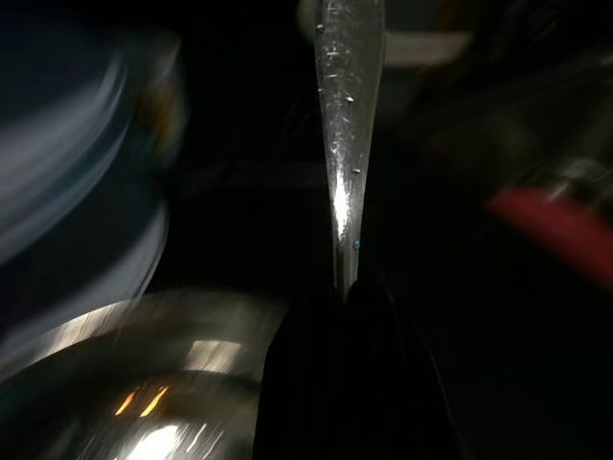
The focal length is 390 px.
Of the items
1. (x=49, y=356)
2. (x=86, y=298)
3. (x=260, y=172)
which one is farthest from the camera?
(x=260, y=172)

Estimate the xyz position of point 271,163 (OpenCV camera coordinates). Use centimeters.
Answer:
(-2.9, -5.2, 33.9)

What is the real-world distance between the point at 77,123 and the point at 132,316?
0.089 meters

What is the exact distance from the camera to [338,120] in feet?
0.324

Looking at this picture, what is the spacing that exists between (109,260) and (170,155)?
114 millimetres

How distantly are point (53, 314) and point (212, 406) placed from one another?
9.4cm

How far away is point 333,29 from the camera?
109 millimetres

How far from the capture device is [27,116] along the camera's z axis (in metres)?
0.162

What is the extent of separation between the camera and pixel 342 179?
99 mm

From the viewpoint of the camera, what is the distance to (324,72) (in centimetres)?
10.4

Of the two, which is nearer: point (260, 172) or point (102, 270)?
point (102, 270)

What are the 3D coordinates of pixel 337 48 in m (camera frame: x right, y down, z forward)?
(0.009, -0.047, 0.106)

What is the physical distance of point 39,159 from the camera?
158 millimetres

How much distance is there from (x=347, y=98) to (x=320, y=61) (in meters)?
0.015

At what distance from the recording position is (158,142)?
0.953ft

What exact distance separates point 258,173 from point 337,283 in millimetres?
248

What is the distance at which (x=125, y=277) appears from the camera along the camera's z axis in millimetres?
221

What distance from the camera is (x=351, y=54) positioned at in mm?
105

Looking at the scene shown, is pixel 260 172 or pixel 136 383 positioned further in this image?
pixel 260 172

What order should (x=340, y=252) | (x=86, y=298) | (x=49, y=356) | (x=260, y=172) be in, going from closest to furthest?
(x=340, y=252)
(x=49, y=356)
(x=86, y=298)
(x=260, y=172)

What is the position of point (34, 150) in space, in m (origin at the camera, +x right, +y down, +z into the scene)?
(-0.107, -0.029, 0.156)

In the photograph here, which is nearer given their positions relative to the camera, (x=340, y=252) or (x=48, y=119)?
(x=340, y=252)
